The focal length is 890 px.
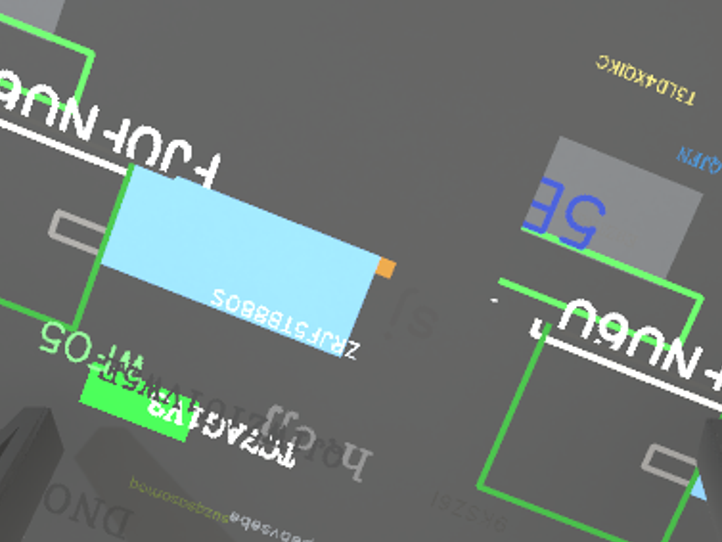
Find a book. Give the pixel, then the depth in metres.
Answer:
(376, 217), 0.125 metres

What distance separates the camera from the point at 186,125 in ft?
0.409

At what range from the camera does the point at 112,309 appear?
13.1cm

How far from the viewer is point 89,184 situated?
0.419 feet

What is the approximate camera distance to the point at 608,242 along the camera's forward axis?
0.122m

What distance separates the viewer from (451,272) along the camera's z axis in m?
0.125

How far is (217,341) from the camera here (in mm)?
131

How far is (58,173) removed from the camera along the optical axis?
128mm
